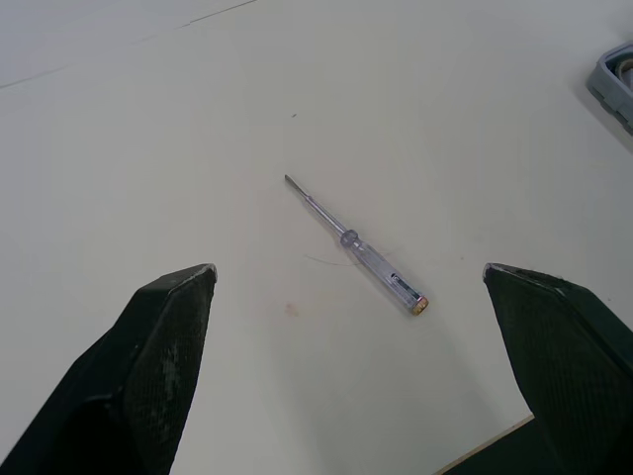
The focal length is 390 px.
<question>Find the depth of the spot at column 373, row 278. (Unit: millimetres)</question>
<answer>Around 261 millimetres</answer>
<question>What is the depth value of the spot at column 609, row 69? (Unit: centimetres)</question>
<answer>Around 30.1 centimetres</answer>
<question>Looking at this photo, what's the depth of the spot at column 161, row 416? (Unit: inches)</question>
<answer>Around 2.6 inches</answer>
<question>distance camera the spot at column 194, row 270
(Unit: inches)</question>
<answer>Around 3.7 inches</answer>
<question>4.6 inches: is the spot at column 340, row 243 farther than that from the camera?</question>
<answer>Yes</answer>
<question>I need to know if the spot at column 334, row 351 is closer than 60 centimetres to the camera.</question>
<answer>Yes</answer>
